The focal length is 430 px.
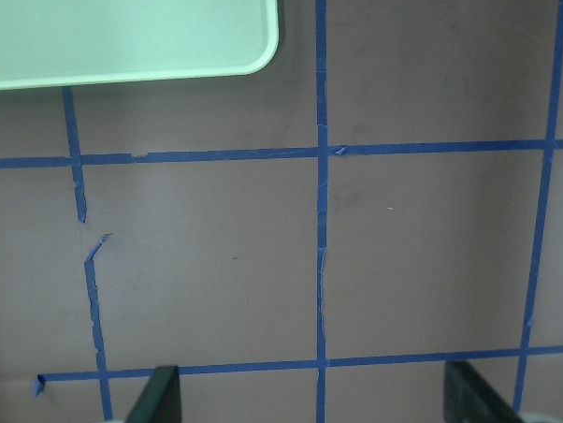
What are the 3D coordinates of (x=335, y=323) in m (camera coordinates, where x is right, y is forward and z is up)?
(0.060, 0.484, -0.125)

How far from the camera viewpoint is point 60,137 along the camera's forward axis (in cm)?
41.9

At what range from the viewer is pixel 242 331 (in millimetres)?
479

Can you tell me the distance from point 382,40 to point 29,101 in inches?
13.42

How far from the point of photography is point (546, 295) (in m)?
0.495

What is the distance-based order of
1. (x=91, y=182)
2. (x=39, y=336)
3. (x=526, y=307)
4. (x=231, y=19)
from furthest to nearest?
(x=526, y=307)
(x=39, y=336)
(x=91, y=182)
(x=231, y=19)

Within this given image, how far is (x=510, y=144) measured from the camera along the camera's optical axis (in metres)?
0.451

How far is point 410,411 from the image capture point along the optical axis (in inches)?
20.39

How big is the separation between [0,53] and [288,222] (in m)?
0.314

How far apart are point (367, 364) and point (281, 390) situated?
0.103m

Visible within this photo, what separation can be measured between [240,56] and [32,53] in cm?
19.2

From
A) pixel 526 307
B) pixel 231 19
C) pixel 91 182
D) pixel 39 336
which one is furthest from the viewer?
pixel 526 307

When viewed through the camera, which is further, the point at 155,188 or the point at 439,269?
the point at 439,269

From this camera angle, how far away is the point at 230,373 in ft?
1.609

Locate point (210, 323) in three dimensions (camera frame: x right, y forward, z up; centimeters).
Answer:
(-7.8, 47.4, -12.3)

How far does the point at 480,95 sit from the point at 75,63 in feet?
1.288

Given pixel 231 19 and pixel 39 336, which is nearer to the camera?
pixel 231 19

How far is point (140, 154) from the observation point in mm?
428

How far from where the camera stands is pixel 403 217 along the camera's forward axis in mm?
461

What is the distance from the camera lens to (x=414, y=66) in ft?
1.399

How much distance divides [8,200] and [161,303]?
0.184 meters

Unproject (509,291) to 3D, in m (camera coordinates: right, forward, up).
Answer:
(0.256, 0.490, -0.090)

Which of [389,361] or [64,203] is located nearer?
[64,203]
